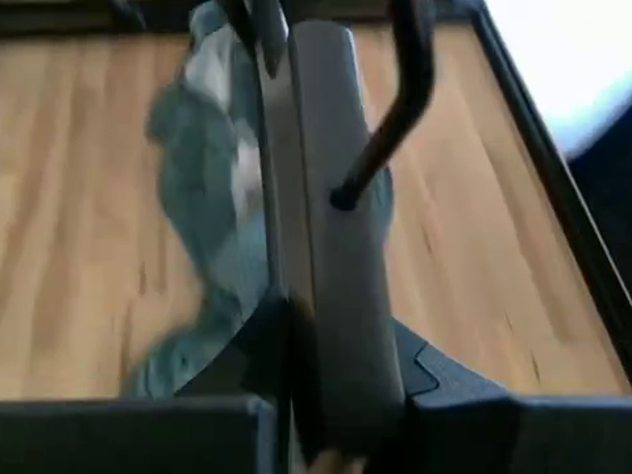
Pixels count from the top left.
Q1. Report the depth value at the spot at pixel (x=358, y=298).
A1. Roughly 7.1 cm

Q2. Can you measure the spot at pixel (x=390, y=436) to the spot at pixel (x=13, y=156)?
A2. Roughly 56.3 cm

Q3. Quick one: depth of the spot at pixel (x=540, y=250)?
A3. Roughly 50.0 cm

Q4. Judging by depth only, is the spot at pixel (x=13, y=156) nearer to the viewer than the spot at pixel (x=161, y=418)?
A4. No

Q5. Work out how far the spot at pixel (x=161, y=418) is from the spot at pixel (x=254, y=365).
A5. Roughly 3.4 cm

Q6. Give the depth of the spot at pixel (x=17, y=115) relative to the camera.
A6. Roughly 49.7 cm

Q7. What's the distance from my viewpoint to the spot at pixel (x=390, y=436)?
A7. Roughly 6.4 cm

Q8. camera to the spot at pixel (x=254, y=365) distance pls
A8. Roughly 6.7 cm

